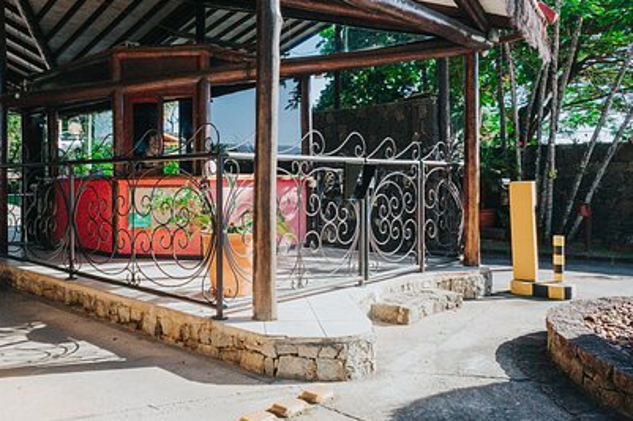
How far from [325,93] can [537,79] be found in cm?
655

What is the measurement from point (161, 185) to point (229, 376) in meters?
3.15

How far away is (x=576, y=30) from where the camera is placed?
11.3 meters

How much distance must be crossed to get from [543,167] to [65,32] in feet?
31.4

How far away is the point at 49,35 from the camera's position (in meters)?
10.3

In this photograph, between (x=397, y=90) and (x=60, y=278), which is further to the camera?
(x=397, y=90)

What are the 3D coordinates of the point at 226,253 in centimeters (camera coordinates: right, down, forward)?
(-68, 31, 428)

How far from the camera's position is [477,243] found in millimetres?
6883

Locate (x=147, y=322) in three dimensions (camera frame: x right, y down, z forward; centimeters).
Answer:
(-130, 86, 436)

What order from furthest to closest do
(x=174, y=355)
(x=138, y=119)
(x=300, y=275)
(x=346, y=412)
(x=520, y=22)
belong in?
(x=138, y=119) > (x=520, y=22) > (x=300, y=275) > (x=174, y=355) > (x=346, y=412)

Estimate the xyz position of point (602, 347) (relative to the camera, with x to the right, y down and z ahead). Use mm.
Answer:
(1655, 805, 3860)

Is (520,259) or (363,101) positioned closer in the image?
(520,259)

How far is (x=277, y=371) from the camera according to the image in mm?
3630

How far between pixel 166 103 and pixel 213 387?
5.14 metres

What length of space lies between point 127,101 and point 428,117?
207 inches

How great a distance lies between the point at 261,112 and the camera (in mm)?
3834

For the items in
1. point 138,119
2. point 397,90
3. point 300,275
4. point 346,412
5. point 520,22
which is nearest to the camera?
point 346,412

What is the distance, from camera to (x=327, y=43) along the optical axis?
55.5ft

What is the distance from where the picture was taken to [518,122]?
489 inches

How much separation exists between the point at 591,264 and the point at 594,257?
2.77ft

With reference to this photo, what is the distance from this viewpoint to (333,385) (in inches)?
141

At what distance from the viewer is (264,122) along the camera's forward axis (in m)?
3.82

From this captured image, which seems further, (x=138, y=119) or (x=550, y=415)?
(x=138, y=119)
